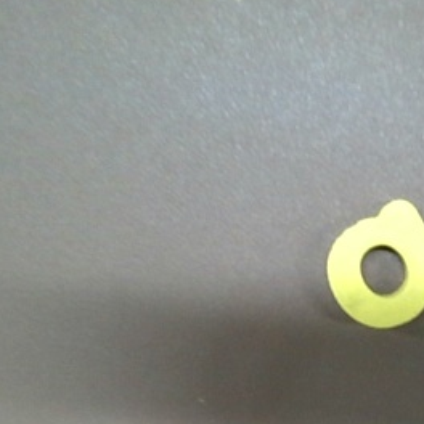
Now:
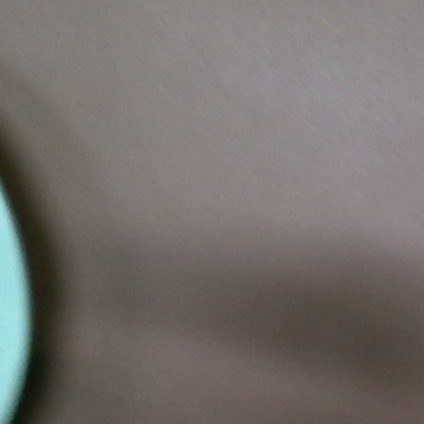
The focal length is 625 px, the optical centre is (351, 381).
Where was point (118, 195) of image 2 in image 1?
out of view
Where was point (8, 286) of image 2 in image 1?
out of view
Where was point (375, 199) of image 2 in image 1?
out of view
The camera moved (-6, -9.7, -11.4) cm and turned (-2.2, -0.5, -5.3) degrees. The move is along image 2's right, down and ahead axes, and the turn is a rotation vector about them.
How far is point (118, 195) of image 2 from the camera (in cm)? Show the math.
Same point in image 1: out of view, so can't triangulate
Estimated depth ≈ 21.8 cm
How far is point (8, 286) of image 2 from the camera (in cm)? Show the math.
Same point in image 1: out of view, so can't triangulate
Estimated depth ≈ 20.9 cm
